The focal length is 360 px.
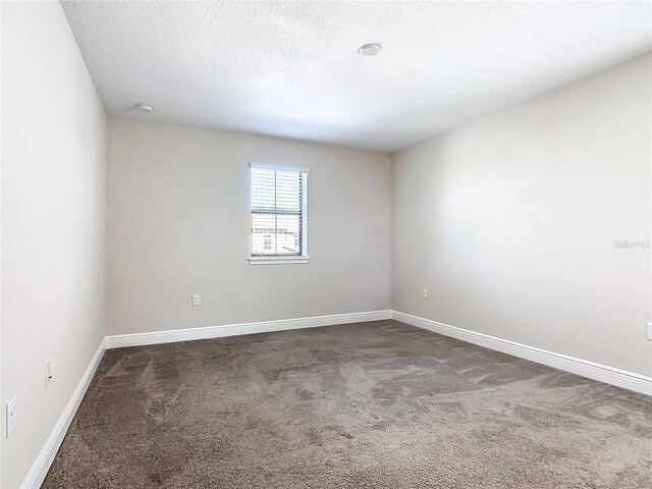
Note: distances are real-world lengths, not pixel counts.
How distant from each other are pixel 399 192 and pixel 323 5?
3308 mm

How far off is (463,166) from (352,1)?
254cm

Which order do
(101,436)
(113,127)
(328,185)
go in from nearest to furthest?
(101,436) → (113,127) → (328,185)

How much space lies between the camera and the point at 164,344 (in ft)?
12.7

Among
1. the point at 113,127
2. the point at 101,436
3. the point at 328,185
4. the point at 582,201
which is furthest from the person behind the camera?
the point at 328,185

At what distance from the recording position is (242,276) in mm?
4359

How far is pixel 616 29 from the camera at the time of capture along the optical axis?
227cm

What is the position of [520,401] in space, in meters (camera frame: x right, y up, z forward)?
(1.30, -1.05, 2.43)

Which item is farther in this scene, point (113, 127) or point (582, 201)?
point (113, 127)

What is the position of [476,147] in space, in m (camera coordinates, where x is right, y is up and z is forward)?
(1.62, 1.05, 3.91)

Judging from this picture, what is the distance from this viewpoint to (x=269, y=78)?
293 centimetres

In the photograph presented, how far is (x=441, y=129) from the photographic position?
13.9 feet

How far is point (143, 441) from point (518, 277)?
10.8ft

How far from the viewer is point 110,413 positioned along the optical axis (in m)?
2.26

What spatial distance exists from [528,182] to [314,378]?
2608mm

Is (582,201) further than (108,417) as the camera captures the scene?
Yes

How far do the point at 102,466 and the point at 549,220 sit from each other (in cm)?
358

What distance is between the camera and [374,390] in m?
2.64

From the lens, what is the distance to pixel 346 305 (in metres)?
5.00

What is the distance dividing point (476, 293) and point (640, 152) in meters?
1.88

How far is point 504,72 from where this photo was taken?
2.83m

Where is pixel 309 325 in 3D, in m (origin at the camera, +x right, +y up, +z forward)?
(-0.22, -1.06, 4.73)

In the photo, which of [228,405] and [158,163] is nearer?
[228,405]
